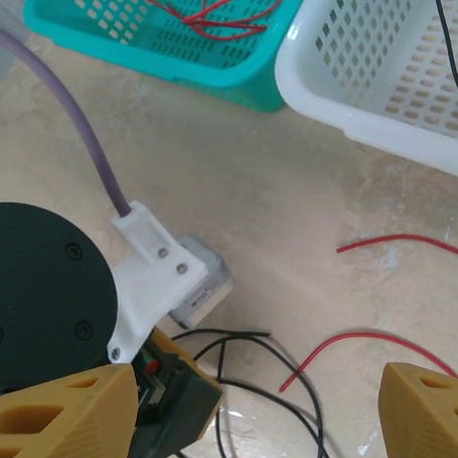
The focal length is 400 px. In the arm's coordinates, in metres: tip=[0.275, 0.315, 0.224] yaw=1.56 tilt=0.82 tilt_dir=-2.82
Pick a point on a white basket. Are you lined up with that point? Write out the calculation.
White basket: pixel (361, 65)
Going straight down, the gripper lands at: (356, 368)
Gap right in the picture ≈ 0.024 m
Gap up in the picture ≈ 0.214 m
Picture right, in the arm's axes = (cos(yaw), sin(yaw)) = (cos(1.56), sin(1.56)) = (0.011, 1.000)
Picture up, in the arm's axes = (-sin(yaw), cos(yaw)) = (-1.000, 0.011)
Move = gap right × picture right + gap up × picture up = 0.024 × (0.011, 1.000) + 0.214 × (-1.000, 0.011) = (-0.214, 0.026) m
New position = tip + move = (0.275, 0.315) + (-0.214, 0.026) = (0.061, 0.341) m
Length of the move = √((-0.214)² + 0.026²) = 0.216 m
Lined up (within 0.02 m)? 0.216 ≥ 0.02, so no
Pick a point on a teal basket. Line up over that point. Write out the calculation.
Teal basket: pixel (131, 34)
Going straight down, the gripper lands at: (356, 368)
Gap right in the picture ≈ -0.210 m
Gap up in the picture ≈ 0.338 m
Picture right, in the arm's axes = (cos(yaw), sin(yaw)) = (cos(1.56), sin(1.56)) = (0.011, 1.000)
Picture up, in the arm's axes = (-sin(yaw), cos(yaw)) = (-1.000, 0.011)
Move = gap right × picture right + gap up × picture up = -0.210 × (0.011, 1.000) + 0.338 × (-1.000, 0.011) = (-0.340, -0.206) m
New position = tip + move = (0.275, 0.315) + (-0.340, -0.206) = (-0.065, 0.109) m
Length of the move = √((-0.340)² + (-0.206)²) = 0.398 m
Lined up before the move (within 0.02 m)? 0.398 ≥ 0.02, so no
